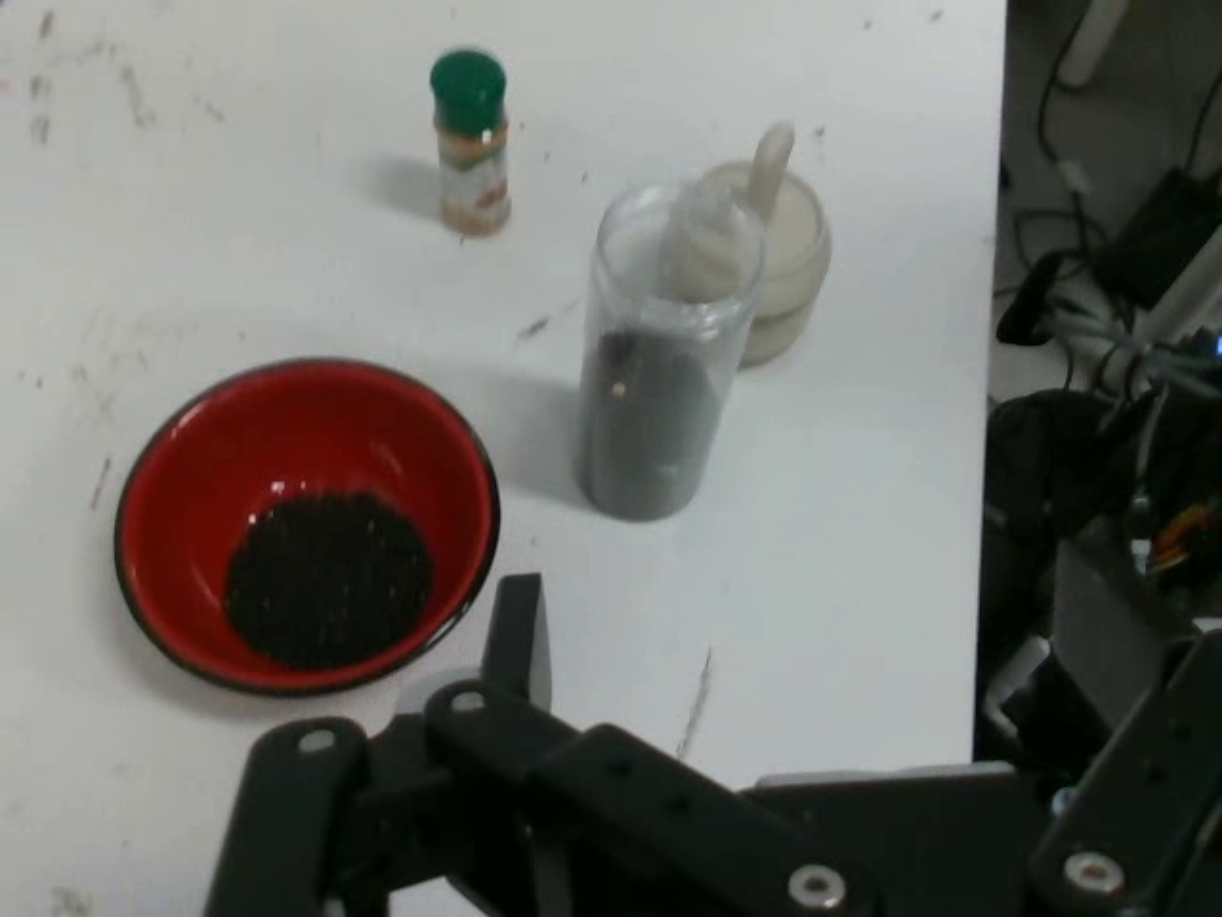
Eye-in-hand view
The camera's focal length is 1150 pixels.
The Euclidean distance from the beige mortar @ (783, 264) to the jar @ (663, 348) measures fourteen centimetres.
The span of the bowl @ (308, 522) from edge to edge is fifteen centimetres.
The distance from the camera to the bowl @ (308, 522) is fifty-three centimetres.
